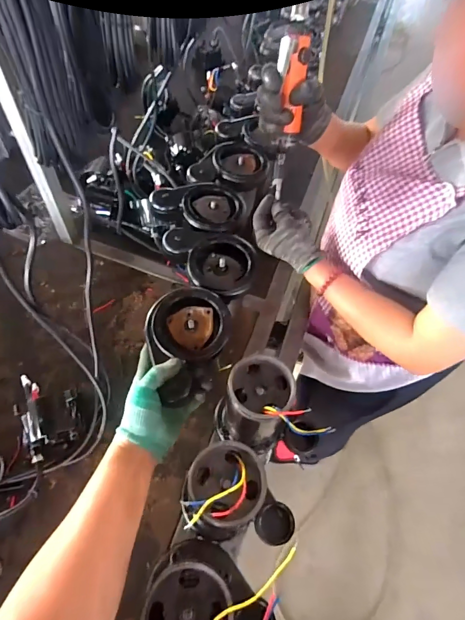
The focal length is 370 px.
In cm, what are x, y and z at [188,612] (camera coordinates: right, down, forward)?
(-4.5, 30.9, 37.6)

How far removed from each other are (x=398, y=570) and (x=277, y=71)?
1431mm

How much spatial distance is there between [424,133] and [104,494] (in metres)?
0.598

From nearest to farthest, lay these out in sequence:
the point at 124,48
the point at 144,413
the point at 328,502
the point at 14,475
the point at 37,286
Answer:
the point at 144,413, the point at 124,48, the point at 14,475, the point at 37,286, the point at 328,502

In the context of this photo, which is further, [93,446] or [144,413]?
[93,446]

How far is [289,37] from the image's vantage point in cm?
48.2

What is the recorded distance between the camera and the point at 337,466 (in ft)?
4.407

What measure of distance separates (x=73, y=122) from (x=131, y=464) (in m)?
0.398

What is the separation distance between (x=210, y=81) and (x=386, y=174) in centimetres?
74.6

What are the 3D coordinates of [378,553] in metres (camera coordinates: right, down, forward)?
(0.483, 0.807, 1.219)

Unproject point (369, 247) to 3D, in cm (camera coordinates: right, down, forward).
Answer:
(19.2, -8.8, 51.5)

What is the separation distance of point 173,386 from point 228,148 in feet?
1.616

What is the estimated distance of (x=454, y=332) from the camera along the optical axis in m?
0.459

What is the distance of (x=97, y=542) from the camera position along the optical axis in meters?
0.354

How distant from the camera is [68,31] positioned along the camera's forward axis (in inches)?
15.77

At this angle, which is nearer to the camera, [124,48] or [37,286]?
[124,48]

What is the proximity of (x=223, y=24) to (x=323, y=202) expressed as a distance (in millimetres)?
772

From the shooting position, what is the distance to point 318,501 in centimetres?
132.2

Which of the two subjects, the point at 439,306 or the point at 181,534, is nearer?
the point at 439,306

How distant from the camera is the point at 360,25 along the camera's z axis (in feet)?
4.950

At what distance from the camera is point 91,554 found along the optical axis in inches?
13.53

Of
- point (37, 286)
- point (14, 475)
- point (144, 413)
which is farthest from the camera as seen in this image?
point (37, 286)

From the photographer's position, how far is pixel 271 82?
19.32 inches
